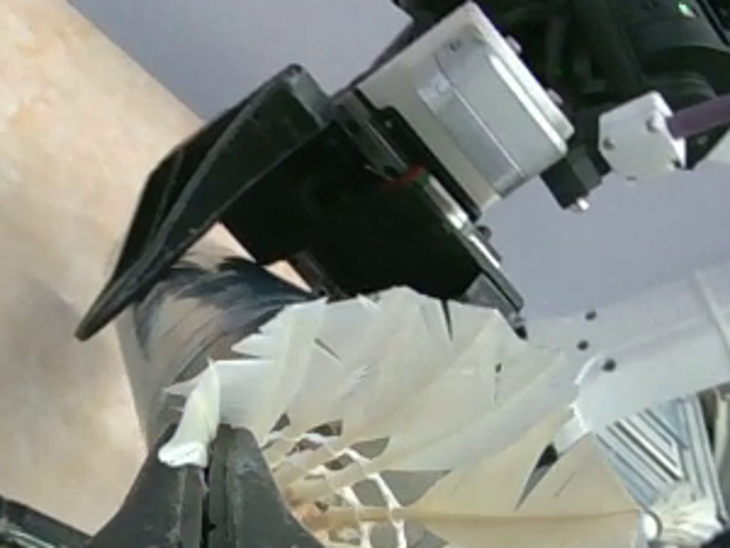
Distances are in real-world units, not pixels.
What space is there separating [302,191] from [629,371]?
0.990 ft

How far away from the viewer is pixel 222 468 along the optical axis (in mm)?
122

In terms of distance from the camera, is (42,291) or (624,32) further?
(42,291)

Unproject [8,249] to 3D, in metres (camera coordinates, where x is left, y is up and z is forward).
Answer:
(0.204, 0.014, 0.581)

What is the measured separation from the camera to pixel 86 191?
26.33 inches

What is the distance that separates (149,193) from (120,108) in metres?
0.374

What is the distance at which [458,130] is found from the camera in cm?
31.7

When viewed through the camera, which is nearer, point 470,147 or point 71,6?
point 470,147

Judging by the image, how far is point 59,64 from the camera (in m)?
0.723

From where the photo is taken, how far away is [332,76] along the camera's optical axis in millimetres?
879

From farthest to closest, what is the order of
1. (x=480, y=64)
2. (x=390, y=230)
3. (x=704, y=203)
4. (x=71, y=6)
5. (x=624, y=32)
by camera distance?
(x=704, y=203) > (x=71, y=6) > (x=624, y=32) > (x=390, y=230) > (x=480, y=64)

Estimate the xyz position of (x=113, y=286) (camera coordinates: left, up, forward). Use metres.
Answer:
(0.090, -0.004, 0.368)

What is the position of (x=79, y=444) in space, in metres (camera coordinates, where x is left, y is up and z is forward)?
(0.153, -0.091, 0.544)

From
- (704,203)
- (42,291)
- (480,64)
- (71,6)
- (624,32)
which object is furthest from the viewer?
(704,203)

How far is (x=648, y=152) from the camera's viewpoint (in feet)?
1.041

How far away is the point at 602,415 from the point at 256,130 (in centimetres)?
36.0

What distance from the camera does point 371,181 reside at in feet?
1.223

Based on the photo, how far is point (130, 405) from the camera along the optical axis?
1.935ft

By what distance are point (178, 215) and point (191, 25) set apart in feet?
1.770

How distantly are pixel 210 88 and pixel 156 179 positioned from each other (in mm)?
504

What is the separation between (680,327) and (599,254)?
0.354 m

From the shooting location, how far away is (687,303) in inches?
24.43
